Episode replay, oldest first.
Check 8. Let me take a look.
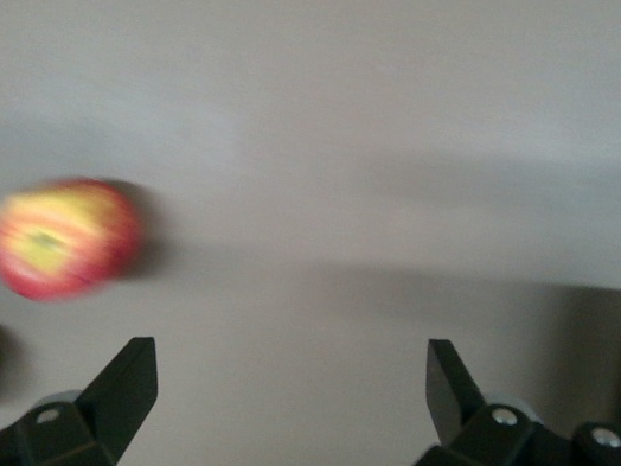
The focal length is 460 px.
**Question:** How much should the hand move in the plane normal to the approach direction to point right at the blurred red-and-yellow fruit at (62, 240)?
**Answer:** left: 13.2 cm, up: 2.7 cm

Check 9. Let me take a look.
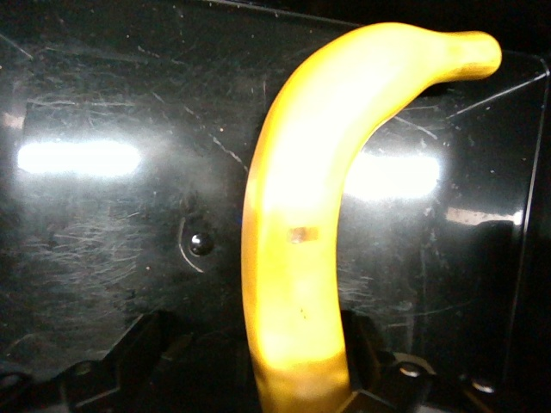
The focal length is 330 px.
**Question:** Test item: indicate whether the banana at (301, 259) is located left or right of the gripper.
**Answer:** right

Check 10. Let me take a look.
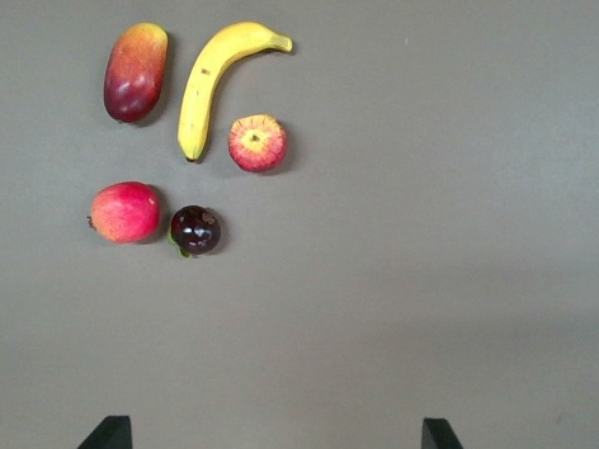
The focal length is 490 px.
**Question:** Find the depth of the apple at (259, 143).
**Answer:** around 56.6 cm

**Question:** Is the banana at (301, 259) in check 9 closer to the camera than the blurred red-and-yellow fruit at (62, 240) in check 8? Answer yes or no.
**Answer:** yes

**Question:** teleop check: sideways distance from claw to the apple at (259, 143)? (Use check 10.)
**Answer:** left: 4.5 cm

